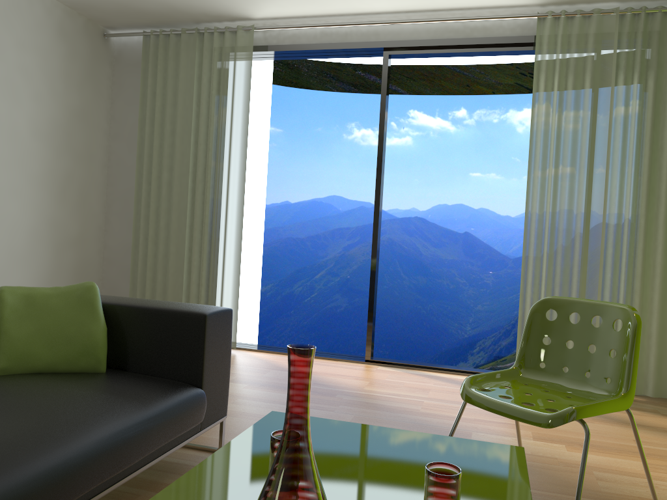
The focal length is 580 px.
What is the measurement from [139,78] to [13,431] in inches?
160

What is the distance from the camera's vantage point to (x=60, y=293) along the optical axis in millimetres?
2272

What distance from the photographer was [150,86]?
4811 millimetres

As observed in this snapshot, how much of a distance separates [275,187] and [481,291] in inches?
162

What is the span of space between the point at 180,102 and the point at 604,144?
3229 mm

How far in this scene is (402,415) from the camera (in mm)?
3150

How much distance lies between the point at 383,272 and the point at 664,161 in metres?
7.00

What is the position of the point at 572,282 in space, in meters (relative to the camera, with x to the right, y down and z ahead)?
(1.64, 0.22, 3.96)

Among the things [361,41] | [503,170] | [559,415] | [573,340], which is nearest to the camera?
[559,415]

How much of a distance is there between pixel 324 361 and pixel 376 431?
2.70 meters

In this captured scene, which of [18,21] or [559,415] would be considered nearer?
[559,415]

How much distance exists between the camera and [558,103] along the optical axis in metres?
3.95

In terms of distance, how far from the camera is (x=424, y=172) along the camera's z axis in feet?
34.4

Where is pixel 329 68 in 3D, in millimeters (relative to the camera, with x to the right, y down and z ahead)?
(-66, -3331, 10606)

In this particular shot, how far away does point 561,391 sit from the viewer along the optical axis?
2.20m

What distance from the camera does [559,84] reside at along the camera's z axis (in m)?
3.94

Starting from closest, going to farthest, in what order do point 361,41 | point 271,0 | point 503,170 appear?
1. point 271,0
2. point 361,41
3. point 503,170

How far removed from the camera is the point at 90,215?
16.1 ft

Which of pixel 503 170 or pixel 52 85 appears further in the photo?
pixel 503 170

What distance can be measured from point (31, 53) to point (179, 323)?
3025 millimetres

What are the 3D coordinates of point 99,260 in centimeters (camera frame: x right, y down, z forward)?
(-204, 9, 505)

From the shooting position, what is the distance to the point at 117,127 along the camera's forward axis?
5.05 m

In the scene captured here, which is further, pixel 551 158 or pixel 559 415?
pixel 551 158
